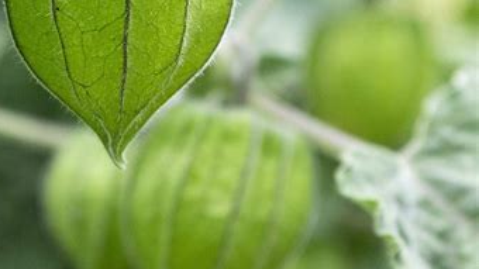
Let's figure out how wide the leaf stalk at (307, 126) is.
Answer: Roughly 0.3 centimeters
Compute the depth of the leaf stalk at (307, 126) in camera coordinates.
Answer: Roughly 31.6 centimeters
